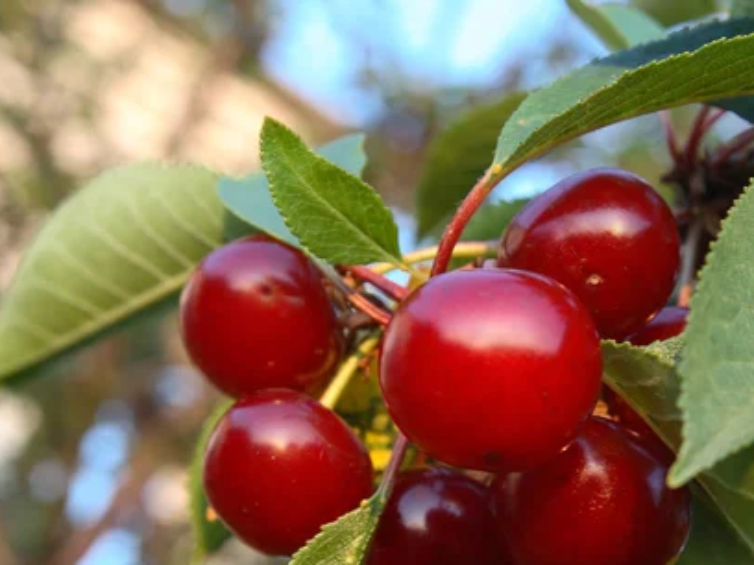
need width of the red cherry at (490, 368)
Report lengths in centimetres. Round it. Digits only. 2
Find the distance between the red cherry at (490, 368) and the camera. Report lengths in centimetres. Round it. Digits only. 14
